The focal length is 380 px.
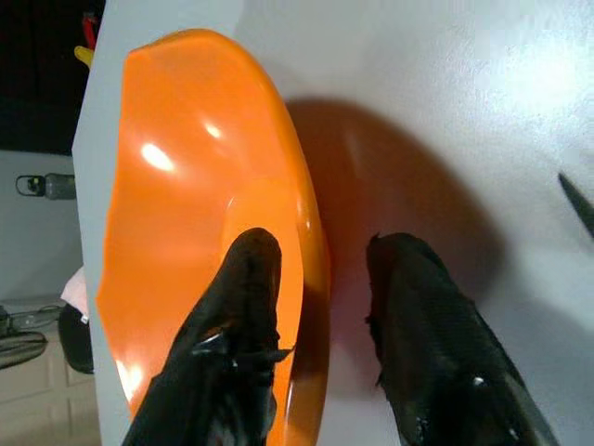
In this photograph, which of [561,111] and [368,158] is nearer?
[561,111]

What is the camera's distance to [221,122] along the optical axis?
0.18 m

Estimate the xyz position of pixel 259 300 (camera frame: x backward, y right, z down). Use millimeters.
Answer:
(-73, -8, 16)

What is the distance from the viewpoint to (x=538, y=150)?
3.45 inches

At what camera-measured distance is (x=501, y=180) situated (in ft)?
0.31

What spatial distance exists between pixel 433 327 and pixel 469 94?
6.8 centimetres

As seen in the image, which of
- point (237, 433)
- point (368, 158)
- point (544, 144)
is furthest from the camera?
point (368, 158)

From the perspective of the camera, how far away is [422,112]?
0.368 ft

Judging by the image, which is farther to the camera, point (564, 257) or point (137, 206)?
point (137, 206)

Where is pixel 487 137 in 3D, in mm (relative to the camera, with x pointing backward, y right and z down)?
(-97, 50, -22)

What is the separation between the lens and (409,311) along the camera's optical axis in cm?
7.1

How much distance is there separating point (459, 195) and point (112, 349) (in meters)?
0.21

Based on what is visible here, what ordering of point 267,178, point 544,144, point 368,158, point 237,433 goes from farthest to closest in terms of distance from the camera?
point 267,178
point 368,158
point 544,144
point 237,433

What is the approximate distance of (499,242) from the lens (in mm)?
95

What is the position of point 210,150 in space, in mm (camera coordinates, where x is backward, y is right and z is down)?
(-195, -46, -36)

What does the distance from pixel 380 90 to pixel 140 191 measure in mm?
155

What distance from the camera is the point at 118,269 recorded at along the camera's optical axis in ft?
0.73

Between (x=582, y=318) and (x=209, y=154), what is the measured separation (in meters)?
0.17

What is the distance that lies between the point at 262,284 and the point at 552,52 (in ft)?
0.28

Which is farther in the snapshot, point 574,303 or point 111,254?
point 111,254

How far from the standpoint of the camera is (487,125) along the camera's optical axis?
0.10 meters

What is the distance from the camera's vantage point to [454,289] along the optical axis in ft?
0.24

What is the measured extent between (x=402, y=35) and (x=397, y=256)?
74mm
